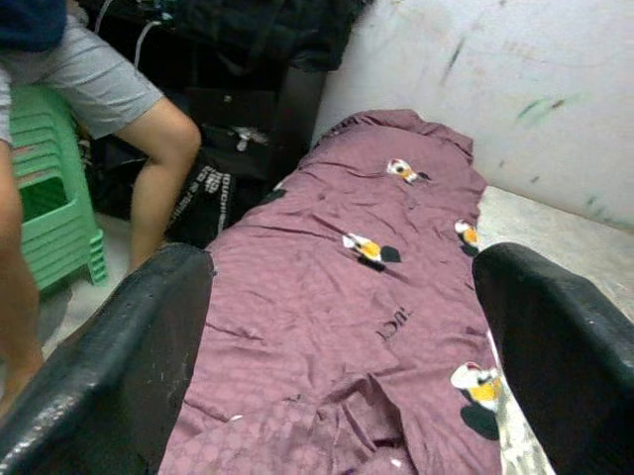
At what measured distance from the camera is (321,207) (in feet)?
3.00

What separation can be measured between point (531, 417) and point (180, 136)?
100.4 centimetres

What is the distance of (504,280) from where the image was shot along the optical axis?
0.293 ft

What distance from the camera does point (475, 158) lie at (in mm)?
1379

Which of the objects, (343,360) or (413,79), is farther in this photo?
(413,79)

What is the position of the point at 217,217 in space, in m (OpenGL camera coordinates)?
(-0.309, 0.051, -1.247)

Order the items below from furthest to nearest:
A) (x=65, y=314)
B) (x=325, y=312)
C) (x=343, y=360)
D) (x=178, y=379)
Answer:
(x=65, y=314) → (x=325, y=312) → (x=343, y=360) → (x=178, y=379)

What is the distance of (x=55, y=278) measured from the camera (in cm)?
96.8

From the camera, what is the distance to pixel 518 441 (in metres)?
0.53

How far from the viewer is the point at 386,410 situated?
439mm

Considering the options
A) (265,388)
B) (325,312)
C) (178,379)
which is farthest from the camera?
(325,312)

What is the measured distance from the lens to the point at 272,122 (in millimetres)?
1190

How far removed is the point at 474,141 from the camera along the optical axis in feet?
4.45

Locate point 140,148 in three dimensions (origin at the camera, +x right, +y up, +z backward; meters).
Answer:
(-0.425, 0.203, -0.966)

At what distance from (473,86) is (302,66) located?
1.896 feet

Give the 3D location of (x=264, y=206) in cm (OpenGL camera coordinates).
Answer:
(-11.9, 6.1, -89.6)

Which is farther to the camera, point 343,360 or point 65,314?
point 65,314

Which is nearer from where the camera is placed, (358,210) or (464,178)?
(358,210)

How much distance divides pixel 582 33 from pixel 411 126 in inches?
20.85

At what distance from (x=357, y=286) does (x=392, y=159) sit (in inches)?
23.52

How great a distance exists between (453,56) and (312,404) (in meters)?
1.19

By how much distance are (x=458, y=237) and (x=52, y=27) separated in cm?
91.4

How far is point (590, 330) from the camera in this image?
2.50 inches
